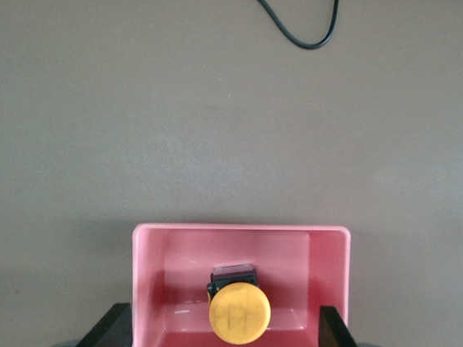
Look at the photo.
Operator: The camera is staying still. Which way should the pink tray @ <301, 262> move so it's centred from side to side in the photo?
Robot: left
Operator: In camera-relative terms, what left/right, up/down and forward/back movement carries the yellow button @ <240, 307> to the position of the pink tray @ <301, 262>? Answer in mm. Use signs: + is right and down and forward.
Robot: (51, -10, 88)
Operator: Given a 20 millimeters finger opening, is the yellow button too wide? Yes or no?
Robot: Yes.
